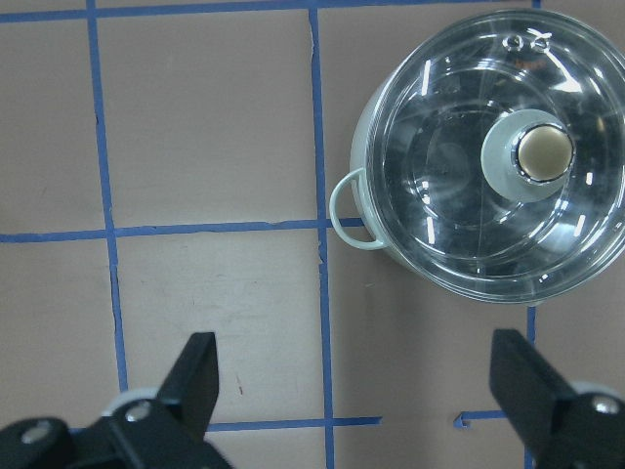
Prompt: Say how far the tool tip is from the lid.
1: 23.2 centimetres 2: 99.5 centimetres 3: 48.0 centimetres
Response: 1: 23.2 centimetres

Prompt: What's the remaining forward stroke to the beige knob?
1: 17.8 centimetres 2: 26.7 centimetres
Response: 1: 17.8 centimetres

Prompt: Left/right offset of the beige knob with respect to the end effector?
1: 14.1 centimetres right 2: 14.1 centimetres left
Response: 1: 14.1 centimetres right

Prompt: How big a vertical shift, in the tool frame, aims the gripper at the beige knob?
1: 6.3 centimetres down 2: 6.3 centimetres up
Response: 2: 6.3 centimetres up

